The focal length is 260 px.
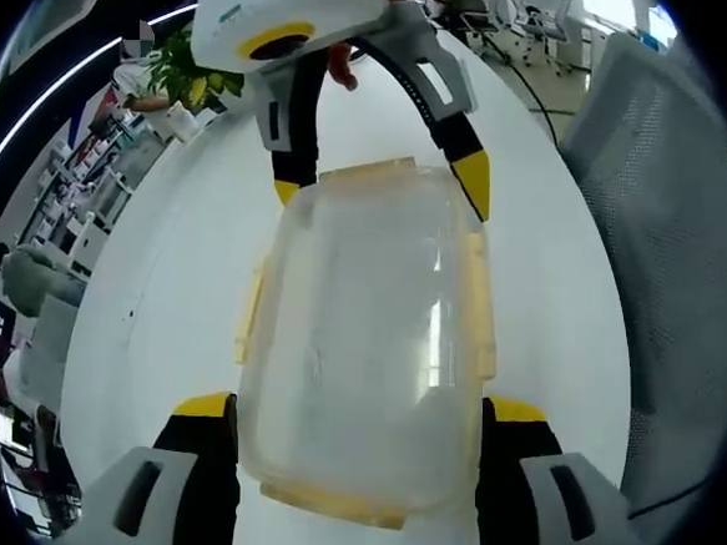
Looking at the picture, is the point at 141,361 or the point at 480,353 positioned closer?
the point at 480,353

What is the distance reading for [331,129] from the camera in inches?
13.27

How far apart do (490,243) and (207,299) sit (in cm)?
27.6

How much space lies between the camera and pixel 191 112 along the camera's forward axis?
24.87 inches

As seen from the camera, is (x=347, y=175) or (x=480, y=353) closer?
(x=480, y=353)

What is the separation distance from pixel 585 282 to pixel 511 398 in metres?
0.102

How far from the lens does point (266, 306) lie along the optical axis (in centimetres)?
12.6

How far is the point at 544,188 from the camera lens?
0.622ft

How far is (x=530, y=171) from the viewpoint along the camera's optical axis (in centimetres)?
20.3

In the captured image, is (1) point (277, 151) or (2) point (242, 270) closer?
(1) point (277, 151)

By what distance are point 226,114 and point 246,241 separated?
683mm

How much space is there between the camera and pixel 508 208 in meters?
0.192

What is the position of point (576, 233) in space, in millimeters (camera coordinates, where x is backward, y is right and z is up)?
(-161, 174, 32)

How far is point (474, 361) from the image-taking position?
0.087 metres

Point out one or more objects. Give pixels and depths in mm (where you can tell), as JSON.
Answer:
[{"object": "white table", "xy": [166, 292], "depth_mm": 284}, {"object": "clear plastic container", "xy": [359, 329]}, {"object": "potted plant", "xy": [185, 74]}, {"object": "black cable", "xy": [543, 110]}, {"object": "grey mesh office chair", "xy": [665, 217]}]

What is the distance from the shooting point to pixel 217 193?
1.166ft

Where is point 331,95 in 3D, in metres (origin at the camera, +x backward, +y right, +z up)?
(-0.416, -0.060, 0.336)

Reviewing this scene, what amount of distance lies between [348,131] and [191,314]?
11.83 inches
